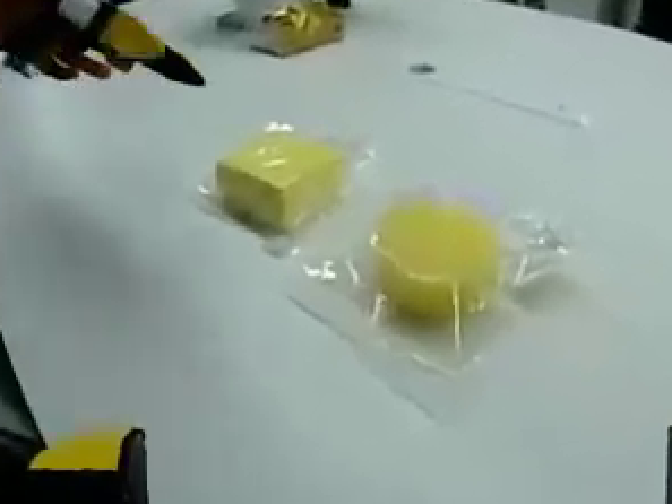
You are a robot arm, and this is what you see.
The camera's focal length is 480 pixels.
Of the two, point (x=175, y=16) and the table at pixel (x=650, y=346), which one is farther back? Farther: point (x=175, y=16)
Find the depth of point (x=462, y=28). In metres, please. It's about 0.812 metres away.
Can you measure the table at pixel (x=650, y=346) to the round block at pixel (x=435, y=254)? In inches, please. It's about 5.8 inches.
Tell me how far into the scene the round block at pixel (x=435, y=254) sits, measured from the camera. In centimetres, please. Somewhere near 27.4 centimetres.
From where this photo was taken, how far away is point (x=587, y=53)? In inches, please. Roughly 27.1 inches from the viewpoint.
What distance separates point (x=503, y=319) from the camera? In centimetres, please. Somewhere near 27.7 centimetres.
